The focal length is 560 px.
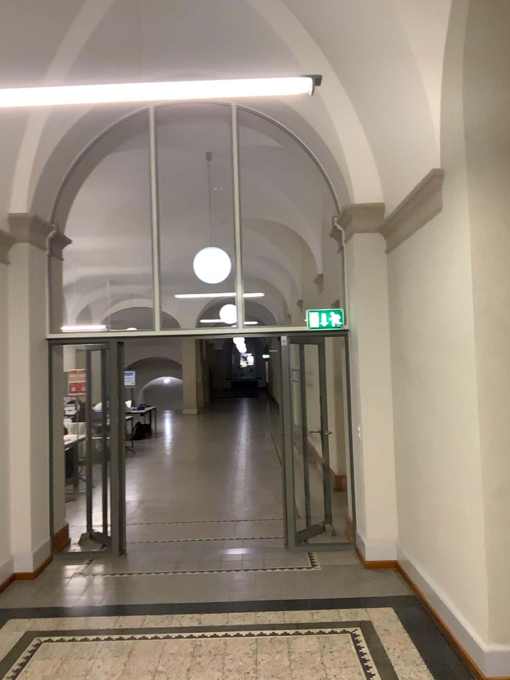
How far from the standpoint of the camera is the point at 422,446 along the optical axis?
4.29m

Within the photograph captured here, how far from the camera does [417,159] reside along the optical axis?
4086 millimetres

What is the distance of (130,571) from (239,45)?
455 cm

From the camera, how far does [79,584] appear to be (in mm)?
4625

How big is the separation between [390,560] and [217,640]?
1843 millimetres

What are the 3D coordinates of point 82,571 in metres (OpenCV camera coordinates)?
(-1.49, 2.07, 4.89)

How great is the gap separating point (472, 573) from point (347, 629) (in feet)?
3.38

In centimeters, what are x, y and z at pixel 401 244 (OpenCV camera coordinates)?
(126, -76, 483)

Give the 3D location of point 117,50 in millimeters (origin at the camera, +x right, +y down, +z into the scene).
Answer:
(-1153, -2373, 4742)

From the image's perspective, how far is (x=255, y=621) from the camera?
12.9ft

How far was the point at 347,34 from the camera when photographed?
13.6ft

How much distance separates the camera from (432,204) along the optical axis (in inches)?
155

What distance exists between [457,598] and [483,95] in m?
3.03

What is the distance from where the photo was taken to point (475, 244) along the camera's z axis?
3.18 m

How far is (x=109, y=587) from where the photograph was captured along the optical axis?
456 cm

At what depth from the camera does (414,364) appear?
4.47 m

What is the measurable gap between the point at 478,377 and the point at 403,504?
225cm

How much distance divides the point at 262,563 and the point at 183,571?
0.69m
